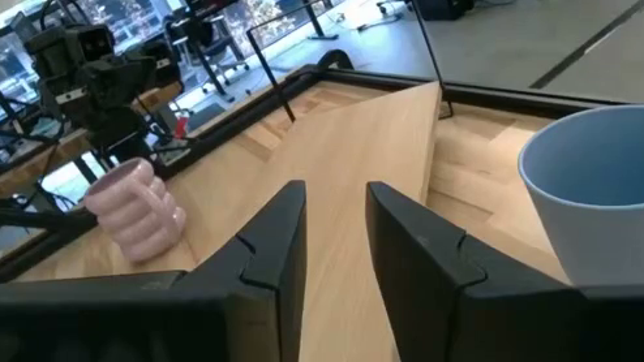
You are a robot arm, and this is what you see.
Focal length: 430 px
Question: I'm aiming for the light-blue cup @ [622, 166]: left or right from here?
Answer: right

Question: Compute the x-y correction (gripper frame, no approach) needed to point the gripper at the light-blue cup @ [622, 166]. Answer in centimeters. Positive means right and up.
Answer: 15.8, -4.3

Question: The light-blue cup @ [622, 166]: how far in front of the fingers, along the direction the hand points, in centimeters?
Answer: 10.7

